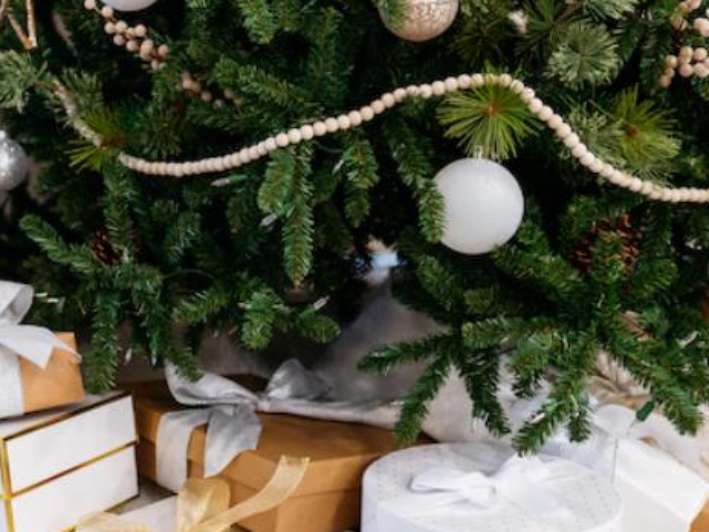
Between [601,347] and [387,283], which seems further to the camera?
[387,283]

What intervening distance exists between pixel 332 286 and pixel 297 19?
1.20 ft

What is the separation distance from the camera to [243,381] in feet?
4.82

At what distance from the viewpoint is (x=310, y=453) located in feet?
3.91

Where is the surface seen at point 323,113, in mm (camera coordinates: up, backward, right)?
(149, -1122, -32)

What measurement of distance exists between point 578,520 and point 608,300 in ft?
0.67

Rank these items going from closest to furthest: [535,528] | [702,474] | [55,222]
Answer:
[535,528] < [702,474] < [55,222]

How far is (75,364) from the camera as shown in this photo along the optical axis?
1189 millimetres

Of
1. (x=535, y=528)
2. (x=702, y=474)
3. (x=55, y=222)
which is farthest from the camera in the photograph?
(x=55, y=222)

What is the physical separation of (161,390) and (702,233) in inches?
25.4

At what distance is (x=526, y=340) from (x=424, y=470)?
0.16m

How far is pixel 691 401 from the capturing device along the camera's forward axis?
1.07m

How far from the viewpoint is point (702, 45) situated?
45.7 inches

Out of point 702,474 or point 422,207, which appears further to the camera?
point 702,474

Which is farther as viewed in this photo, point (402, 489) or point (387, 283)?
point (387, 283)

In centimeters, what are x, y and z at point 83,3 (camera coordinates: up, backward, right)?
(30, -129, -31)

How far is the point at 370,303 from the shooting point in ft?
4.73

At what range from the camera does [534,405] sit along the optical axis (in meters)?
1.26

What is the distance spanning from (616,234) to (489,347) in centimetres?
16

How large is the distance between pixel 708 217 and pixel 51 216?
0.87 meters

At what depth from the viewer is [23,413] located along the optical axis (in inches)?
45.4

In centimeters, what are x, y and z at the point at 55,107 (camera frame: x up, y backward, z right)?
(18, -129, -35)

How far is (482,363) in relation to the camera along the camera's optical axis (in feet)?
3.83
